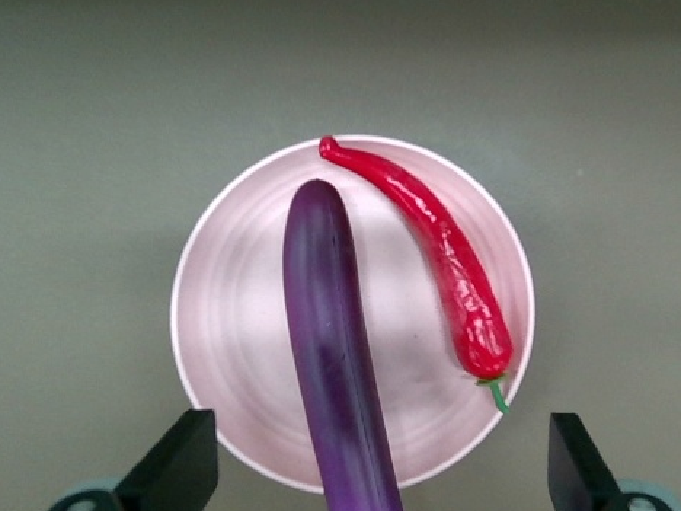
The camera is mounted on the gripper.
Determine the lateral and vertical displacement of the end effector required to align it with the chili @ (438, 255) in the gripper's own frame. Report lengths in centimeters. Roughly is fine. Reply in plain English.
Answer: To center the chili @ (438, 255) on the tool axis, the gripper moves 2 centimeters right and 2 centimeters up.
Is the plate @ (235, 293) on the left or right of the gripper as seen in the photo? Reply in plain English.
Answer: With the gripper as reference, the plate @ (235, 293) sits to the left.
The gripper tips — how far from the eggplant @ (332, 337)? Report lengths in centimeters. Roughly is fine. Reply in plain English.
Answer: Straight-line range from the fingertips to the eggplant @ (332, 337): 12 centimeters.
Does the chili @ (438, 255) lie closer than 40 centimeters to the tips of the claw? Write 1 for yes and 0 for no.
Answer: 1
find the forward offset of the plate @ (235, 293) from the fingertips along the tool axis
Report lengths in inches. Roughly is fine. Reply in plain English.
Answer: Looking down the gripper's axis, the fingertips are behind the plate @ (235, 293) by 6 inches.
